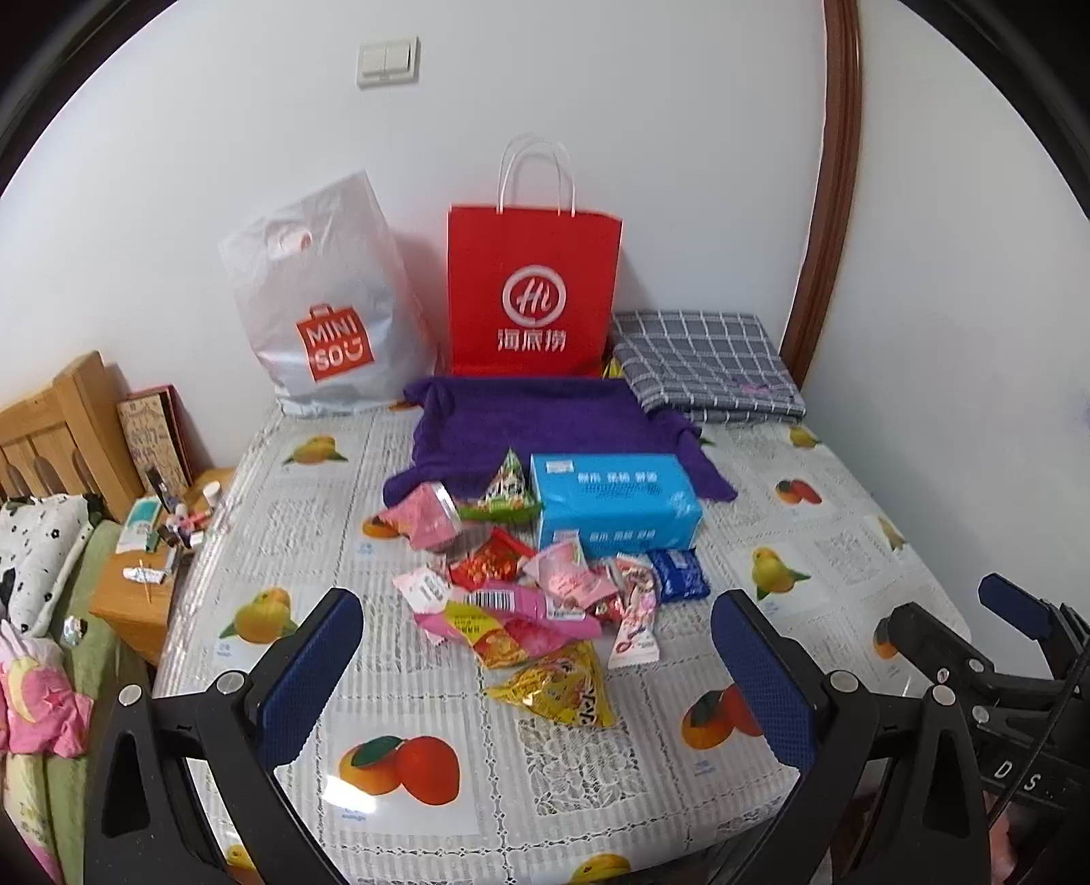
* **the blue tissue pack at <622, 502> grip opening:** 9.8 centimeters
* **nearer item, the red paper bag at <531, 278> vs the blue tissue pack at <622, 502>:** the blue tissue pack
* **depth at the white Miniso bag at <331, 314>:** 45.2 centimeters
